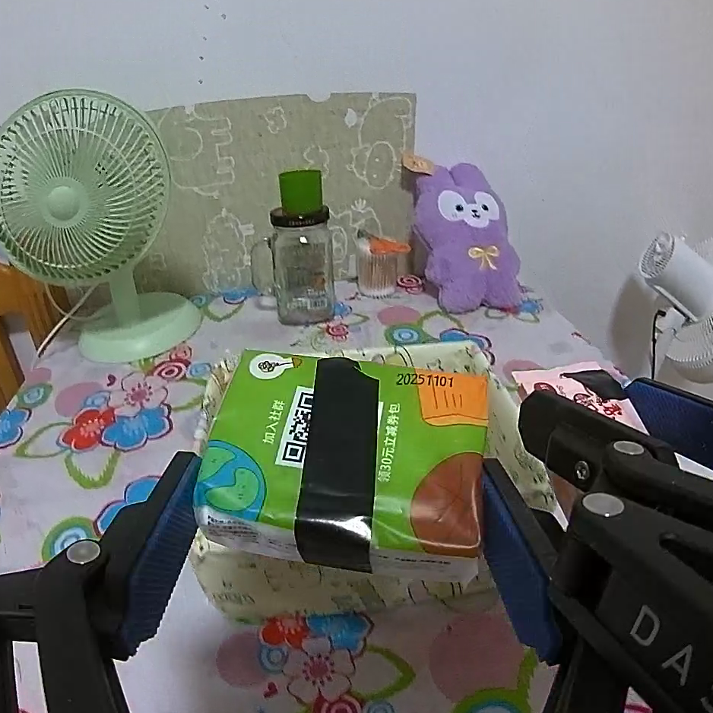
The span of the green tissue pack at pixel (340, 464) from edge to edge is 3 in.
